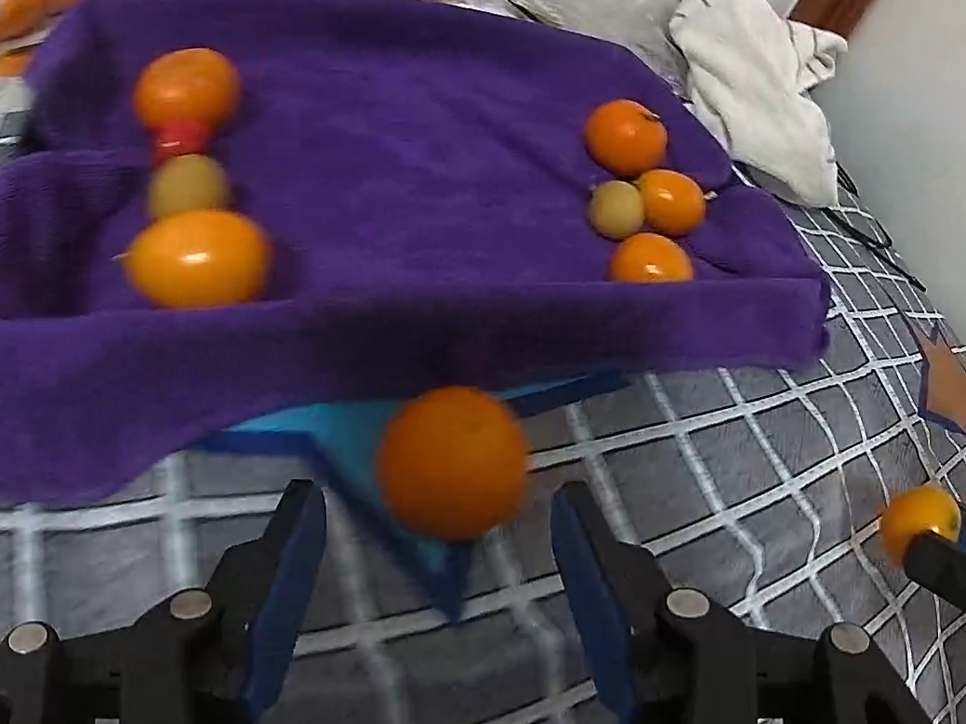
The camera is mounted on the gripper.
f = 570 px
Could you tell me the width of the orange at x=455, y=457?
0.038 m
Which object has the greater depth, the white cloth at x=754, y=62 or the orange at x=455, y=457?
the white cloth
what is distance between the white cloth at x=754, y=62 and the small reddish round fruit at x=625, y=138
0.181 m
Tell me the distance from the viewpoint to the small reddish round fruit at x=625, y=138.
0.261 m
How far into the scene is the purple towel at x=403, y=147, counting from the camera?
0.239 m
How far would I have to move to get from the orange at x=455, y=457 to the purple towel at x=403, y=147 in a straight line?
0.154 m
